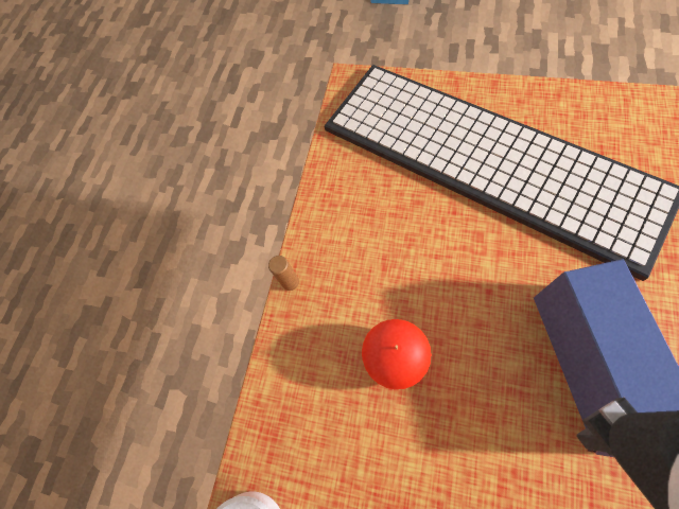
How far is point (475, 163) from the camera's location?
0.51 metres

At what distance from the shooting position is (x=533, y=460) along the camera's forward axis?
0.40 metres

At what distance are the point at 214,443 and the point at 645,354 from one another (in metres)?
1.18

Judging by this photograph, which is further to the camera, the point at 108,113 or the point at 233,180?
the point at 108,113

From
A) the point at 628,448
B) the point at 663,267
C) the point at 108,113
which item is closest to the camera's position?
the point at 628,448

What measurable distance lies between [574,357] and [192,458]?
116.9 cm

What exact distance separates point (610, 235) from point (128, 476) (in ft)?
4.53

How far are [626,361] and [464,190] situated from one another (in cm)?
25.1

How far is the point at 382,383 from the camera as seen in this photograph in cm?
40.0

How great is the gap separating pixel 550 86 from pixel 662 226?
0.793 feet

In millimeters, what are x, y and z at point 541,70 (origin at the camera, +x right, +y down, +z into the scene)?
(807, -735, 1612)

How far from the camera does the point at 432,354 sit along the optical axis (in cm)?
44.6

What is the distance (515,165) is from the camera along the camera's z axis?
0.51 m

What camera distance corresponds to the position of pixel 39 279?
4.925 feet

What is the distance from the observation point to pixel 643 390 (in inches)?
13.05

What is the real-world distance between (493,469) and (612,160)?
1.274 feet

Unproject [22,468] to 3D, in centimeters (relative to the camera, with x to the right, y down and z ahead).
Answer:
(-98.1, 66.2, 124.9)

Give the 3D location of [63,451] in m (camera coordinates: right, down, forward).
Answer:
(-0.860, 0.612, 1.255)

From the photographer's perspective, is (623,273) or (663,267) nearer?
(623,273)

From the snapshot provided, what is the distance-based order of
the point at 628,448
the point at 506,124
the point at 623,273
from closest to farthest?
the point at 628,448, the point at 623,273, the point at 506,124

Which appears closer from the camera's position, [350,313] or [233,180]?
[350,313]

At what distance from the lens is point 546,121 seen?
0.55 metres

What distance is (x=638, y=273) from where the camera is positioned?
0.44m
